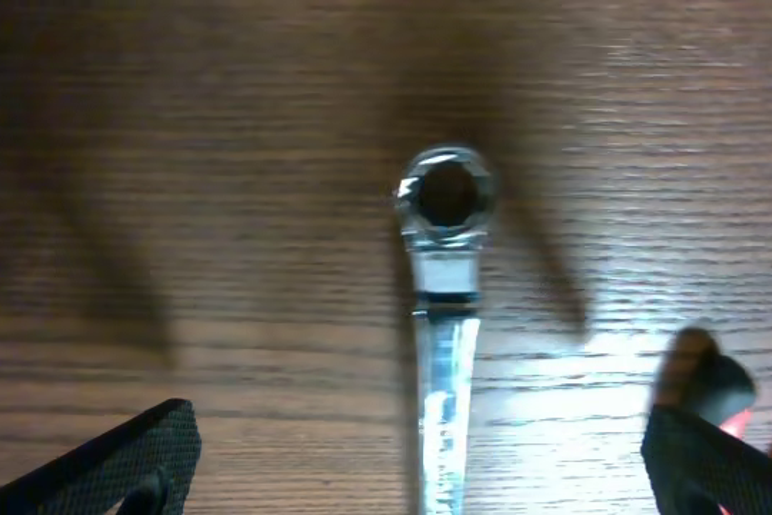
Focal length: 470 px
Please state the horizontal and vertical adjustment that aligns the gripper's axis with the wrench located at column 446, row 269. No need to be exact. 1cm to the right, then 3cm up.
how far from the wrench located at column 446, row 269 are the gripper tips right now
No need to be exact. ~3cm.
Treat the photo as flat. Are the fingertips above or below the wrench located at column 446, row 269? Below.
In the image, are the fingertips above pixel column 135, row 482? Yes.
